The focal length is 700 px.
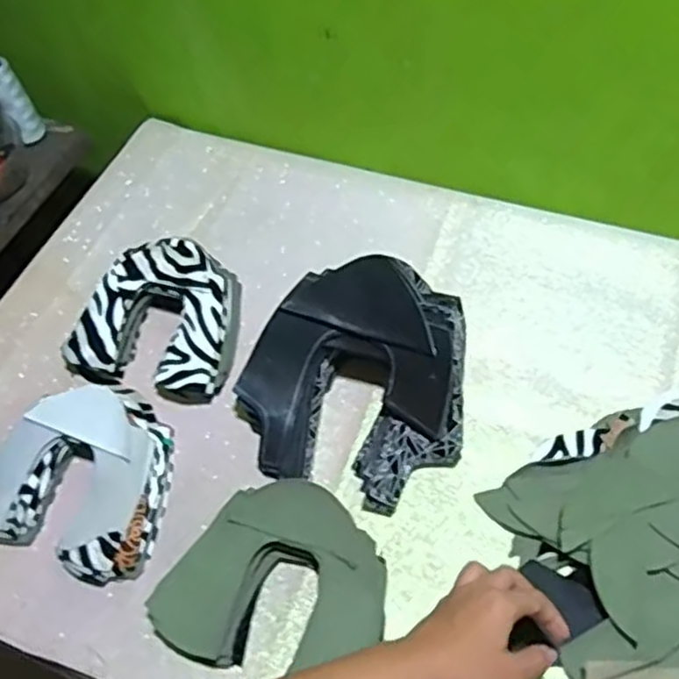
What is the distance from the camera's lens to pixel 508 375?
676 mm

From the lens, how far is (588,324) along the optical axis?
70.5 centimetres

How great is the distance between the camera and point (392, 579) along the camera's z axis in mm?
579

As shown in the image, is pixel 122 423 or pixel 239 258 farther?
pixel 239 258

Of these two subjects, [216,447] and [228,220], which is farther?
[228,220]

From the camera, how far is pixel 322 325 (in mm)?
632

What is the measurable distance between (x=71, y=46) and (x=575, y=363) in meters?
0.77

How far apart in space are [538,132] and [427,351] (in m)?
0.29

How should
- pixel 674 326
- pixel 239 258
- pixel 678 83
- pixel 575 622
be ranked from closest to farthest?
pixel 575 622 < pixel 678 83 < pixel 674 326 < pixel 239 258

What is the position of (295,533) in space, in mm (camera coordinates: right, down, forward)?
(-36, 157, 568)

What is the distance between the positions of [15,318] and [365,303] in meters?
0.40

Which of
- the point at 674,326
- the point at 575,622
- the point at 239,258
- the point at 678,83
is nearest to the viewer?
the point at 575,622

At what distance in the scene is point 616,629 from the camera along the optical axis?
0.53 metres

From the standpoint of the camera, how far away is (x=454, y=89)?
2.394ft

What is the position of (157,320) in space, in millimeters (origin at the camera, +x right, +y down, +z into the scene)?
(-197, -20, 758)

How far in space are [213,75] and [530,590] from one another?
0.70 m

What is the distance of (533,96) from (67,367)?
0.54m

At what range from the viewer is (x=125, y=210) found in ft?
2.75

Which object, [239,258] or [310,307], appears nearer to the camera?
[310,307]

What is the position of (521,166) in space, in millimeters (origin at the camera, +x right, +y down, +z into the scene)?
(204, -194, 784)

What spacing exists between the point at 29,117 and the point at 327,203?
41.5cm

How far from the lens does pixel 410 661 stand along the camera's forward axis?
0.42m

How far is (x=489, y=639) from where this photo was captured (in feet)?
1.45
